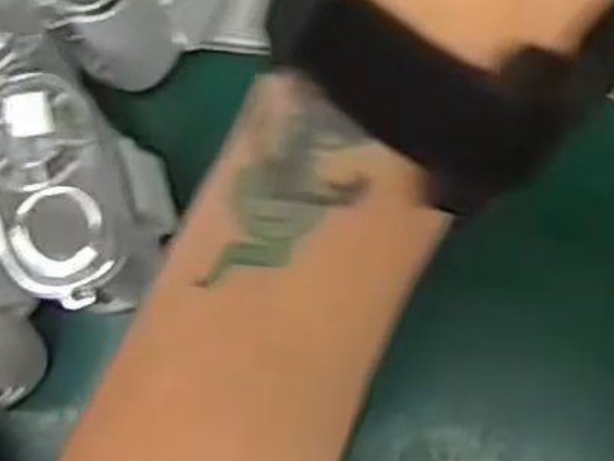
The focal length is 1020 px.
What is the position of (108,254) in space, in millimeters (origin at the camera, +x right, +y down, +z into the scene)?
(-60, 7, 305)

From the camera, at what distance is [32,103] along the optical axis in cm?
29.6

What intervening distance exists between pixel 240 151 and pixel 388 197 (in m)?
0.04

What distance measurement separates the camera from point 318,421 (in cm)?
24.7

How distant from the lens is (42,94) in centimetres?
29.6

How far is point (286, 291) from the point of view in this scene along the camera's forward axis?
21.8 centimetres

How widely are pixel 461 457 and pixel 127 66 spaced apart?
0.603 ft

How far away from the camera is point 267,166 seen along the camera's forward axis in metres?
0.22

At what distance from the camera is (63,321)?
375mm

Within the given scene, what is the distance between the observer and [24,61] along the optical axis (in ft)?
1.03

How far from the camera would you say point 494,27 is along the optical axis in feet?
0.61

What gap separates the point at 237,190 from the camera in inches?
8.91

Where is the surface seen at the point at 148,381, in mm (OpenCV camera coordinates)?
(-40, 38, 256)

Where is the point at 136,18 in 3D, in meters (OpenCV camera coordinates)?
(-0.061, -0.075, 0.368)
